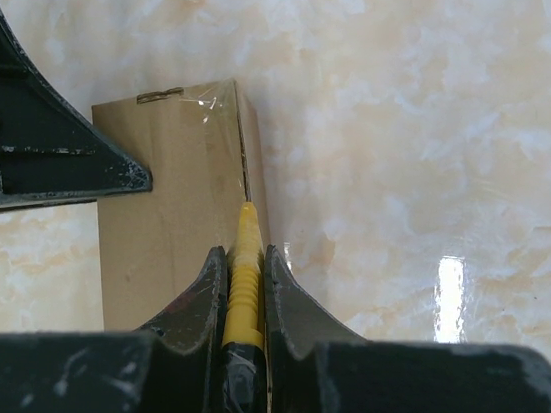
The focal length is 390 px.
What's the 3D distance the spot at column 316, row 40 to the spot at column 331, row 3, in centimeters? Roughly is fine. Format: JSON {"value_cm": 3}
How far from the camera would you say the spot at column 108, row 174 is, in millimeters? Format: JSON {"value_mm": 207}
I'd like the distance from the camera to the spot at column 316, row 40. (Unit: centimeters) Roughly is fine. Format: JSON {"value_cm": 27}
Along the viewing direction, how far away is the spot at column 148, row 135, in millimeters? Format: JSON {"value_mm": 225}
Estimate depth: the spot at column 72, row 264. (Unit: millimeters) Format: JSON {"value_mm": 282}
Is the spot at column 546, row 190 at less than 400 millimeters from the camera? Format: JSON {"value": true}
